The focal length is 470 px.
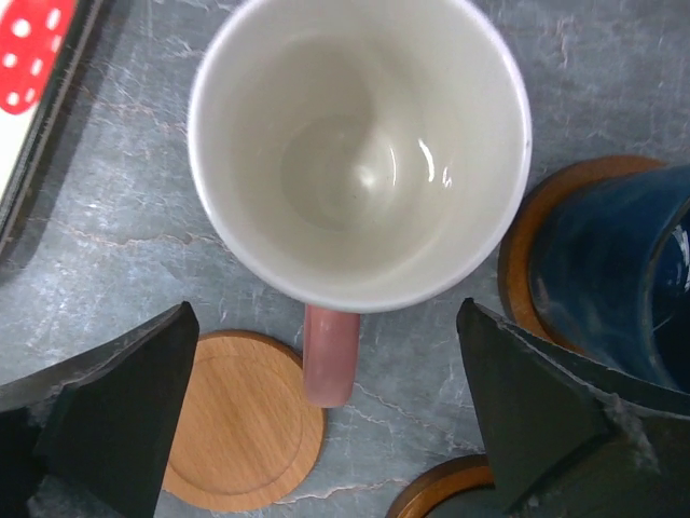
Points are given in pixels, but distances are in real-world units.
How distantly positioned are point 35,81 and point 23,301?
10.0 cm

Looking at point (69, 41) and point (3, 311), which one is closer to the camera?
point (69, 41)

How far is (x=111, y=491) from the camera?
0.090 m

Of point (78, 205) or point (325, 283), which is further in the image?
point (78, 205)

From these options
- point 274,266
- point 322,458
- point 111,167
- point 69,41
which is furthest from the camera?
point 322,458

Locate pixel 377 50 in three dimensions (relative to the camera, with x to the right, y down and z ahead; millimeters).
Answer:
(9, -57, 127)

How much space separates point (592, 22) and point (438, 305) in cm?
15.4

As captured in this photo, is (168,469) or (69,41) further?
(168,469)

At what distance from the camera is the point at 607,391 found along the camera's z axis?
8.0cm

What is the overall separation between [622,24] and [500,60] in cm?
16.4

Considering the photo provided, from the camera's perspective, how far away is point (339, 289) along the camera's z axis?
0.115 meters

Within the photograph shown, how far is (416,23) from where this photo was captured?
0.114m

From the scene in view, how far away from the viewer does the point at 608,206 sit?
6.85 inches

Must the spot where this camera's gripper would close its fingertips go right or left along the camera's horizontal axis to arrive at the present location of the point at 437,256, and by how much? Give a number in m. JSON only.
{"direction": "right", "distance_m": 0.030}

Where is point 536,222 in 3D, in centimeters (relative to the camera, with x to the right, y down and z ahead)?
(9.0, -1.7, 22.1)

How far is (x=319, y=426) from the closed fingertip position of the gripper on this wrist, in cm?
9.8

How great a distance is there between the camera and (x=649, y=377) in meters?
0.147

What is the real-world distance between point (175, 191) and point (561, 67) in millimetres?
193

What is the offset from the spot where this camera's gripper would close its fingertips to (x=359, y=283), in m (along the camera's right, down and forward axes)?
(0.010, -0.011, -0.029)

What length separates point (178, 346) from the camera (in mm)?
128

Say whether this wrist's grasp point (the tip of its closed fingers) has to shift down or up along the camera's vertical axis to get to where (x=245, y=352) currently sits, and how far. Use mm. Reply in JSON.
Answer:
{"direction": "down", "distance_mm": 27}

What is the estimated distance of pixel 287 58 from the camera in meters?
0.125

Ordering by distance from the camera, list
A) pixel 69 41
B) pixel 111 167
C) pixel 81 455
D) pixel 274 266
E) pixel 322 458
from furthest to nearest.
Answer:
1. pixel 322 458
2. pixel 111 167
3. pixel 69 41
4. pixel 274 266
5. pixel 81 455

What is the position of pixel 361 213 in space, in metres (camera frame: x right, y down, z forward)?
(0.007, -0.020, 0.204)

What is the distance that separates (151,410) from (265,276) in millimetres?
42

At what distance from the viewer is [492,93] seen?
0.115m

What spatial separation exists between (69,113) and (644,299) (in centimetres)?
23.8
